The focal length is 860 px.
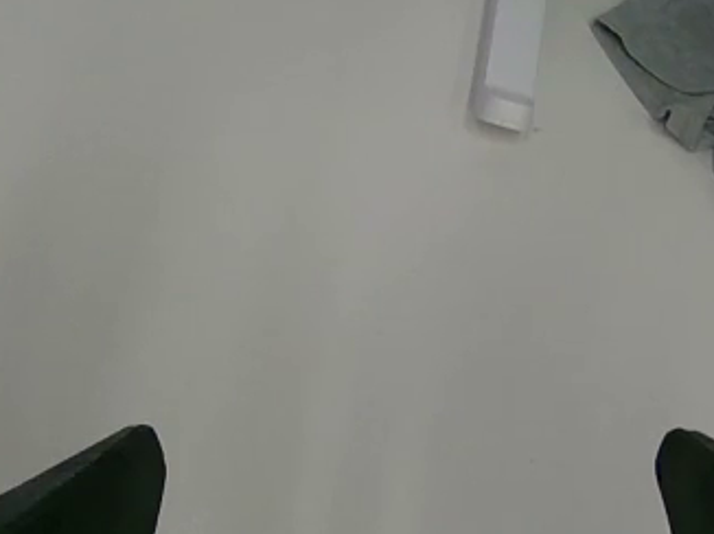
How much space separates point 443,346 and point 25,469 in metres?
0.21

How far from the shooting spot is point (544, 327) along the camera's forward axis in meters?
0.45

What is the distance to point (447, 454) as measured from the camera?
0.42m

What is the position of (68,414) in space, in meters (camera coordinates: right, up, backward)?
(-0.138, -0.072, -0.417)

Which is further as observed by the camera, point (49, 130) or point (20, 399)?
point (49, 130)

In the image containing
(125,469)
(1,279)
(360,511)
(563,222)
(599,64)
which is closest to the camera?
(125,469)

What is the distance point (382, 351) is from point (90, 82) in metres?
0.22

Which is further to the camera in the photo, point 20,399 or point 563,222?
point 563,222

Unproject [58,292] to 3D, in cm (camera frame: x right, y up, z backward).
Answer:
(-14.9, -1.3, -44.0)

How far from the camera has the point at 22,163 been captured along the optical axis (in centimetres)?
46.6

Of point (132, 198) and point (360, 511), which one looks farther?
point (132, 198)

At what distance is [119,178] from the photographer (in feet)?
1.53

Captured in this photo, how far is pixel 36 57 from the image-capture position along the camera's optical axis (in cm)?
49.1

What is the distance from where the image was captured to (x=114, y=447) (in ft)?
0.44

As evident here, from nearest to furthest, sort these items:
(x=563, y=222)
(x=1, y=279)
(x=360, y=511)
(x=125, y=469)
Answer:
1. (x=125, y=469)
2. (x=360, y=511)
3. (x=1, y=279)
4. (x=563, y=222)

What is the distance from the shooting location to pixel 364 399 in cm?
42.8

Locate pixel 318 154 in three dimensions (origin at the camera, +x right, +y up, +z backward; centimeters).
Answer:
(-2.0, 6.1, -47.9)

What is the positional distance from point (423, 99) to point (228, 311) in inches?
6.56

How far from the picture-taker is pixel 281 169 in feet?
1.56

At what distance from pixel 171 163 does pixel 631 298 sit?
0.26 metres

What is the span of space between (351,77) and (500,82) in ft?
0.28

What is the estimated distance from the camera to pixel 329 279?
1.482 ft

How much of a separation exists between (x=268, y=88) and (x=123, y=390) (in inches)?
7.31
